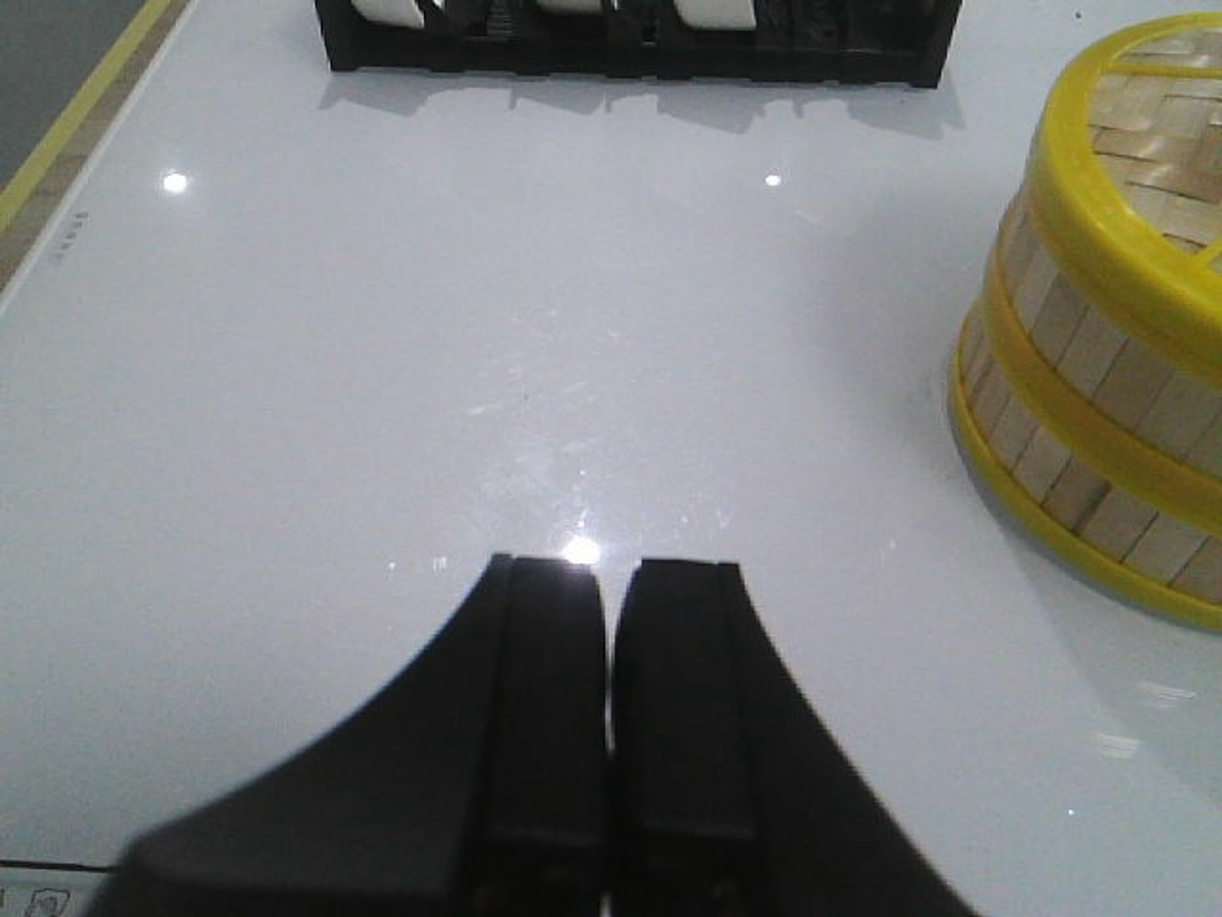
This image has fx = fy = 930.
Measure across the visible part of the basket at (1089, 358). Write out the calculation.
Actual size ≈ 20.7 cm
Edge pixels: (1086, 52), (1086, 572)
Apparent size = 572 − 52 = 520 px
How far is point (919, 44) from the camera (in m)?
0.597
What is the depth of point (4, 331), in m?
0.478
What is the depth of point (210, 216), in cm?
53.7
